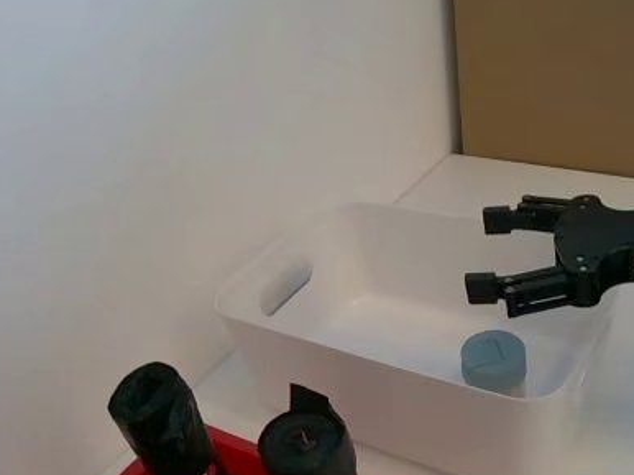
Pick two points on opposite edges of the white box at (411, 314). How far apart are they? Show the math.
Actual span: about 21.8 cm
Endpoints: (367, 444), (445, 215)
Apparent span = sqrt((445 - 367)^2 + (444 - 215)^2) = 242 px
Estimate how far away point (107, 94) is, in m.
0.478
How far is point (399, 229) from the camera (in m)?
0.621
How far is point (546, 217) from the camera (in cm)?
42.6
